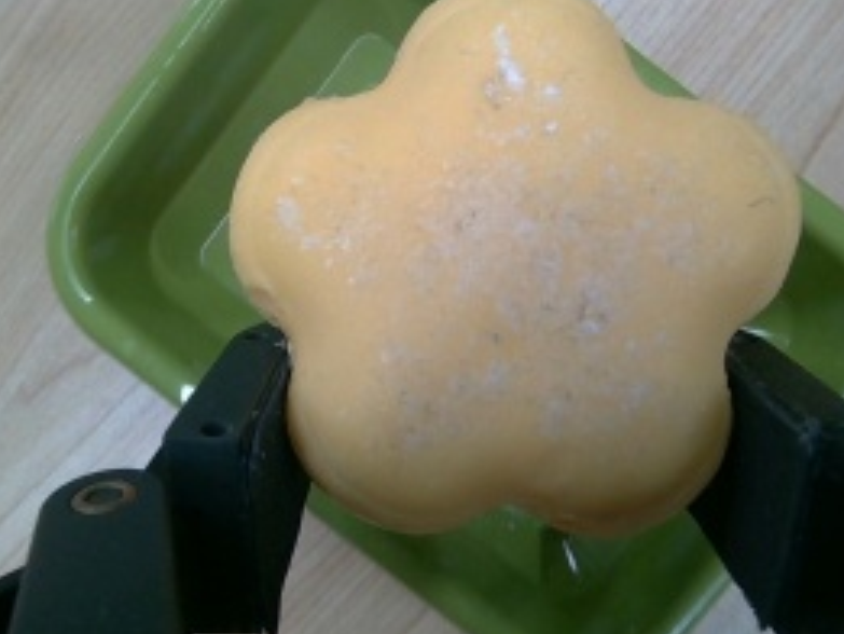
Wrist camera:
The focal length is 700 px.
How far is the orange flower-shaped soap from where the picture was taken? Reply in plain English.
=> The estimated depth of the orange flower-shaped soap from the camera is 0.068 meters.
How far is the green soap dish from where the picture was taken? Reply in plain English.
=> The estimated depth of the green soap dish from the camera is 0.128 meters.
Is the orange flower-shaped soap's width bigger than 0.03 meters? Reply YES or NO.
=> YES
